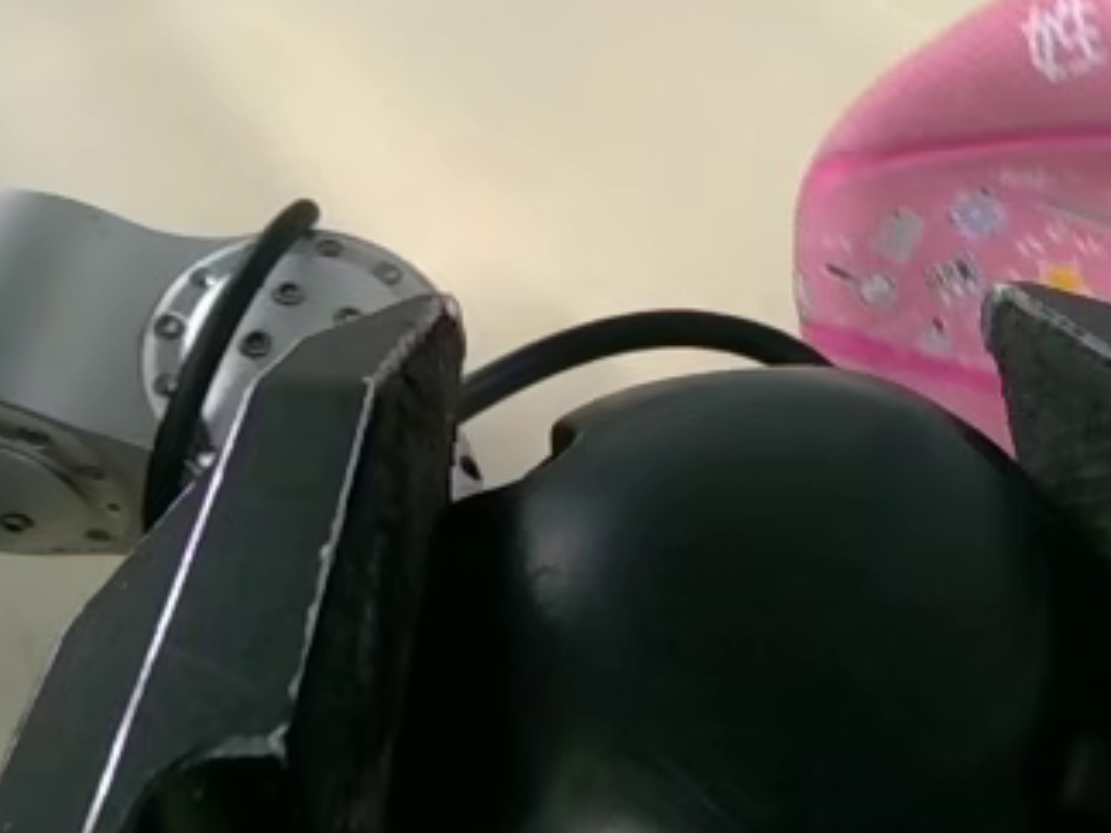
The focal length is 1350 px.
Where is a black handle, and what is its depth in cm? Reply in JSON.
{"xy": [783, 721], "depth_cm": 6.8}
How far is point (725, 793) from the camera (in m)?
0.07
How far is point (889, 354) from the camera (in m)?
0.27
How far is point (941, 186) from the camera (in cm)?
26.7
